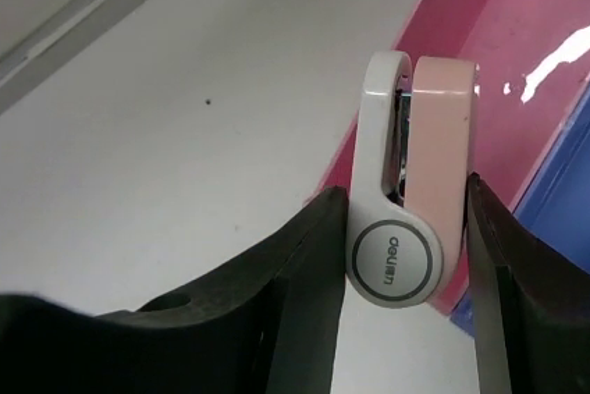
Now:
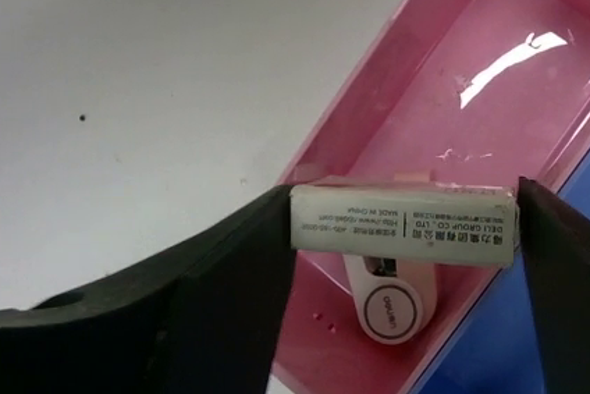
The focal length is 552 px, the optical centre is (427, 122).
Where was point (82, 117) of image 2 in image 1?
[208, 101]
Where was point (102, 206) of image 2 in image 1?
[230, 173]
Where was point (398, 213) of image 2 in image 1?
moved
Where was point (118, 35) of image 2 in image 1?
[231, 32]
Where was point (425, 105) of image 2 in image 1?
[484, 48]
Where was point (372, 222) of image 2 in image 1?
moved
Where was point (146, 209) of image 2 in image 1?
[265, 170]
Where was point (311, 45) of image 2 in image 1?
[384, 15]
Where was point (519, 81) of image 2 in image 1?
[564, 16]
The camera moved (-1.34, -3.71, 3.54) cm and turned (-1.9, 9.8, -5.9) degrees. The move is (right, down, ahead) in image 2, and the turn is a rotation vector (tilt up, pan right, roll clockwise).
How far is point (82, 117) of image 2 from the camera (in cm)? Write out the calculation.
Match in image 1: (208, 101)
Lens distortion: small
Corrected for the turn = (208, 101) rotated by (1.9, -9.8, 5.9) degrees = (94, 50)
Shift in y = 50 − 117 = -67 px
Pixels from centre = 50 − 122 = -72 px
Depth = (focal length × move down − pixels from centre × move ahead) ÷ shift = (552 × (-3.71) − (-72) × 3.54) ÷ (-67) = (-2047.92 − (-254.88)) ÷ (-67) = -1793.04 ÷ (-67) = 26.8 cm
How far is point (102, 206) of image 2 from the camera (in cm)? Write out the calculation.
Match in image 1: (230, 173)
Lens distortion: small
Corrected for the turn = (230, 173) rotated by (1.9, -9.8, 5.9) degrees = (112, 131)
Shift in y = 131 − 206 = -75 px
Pixels from centre = 131 − 122 = 9 px
Depth = (focal length × move down − pixels from centre × move ahead) ÷ shift = (552 × (-3.71) − 9 × 3.54) ÷ (-75) = (-2047.92 − 31.86) ÷ (-75) = -2079.78 ÷ (-75) = 27.7 cm
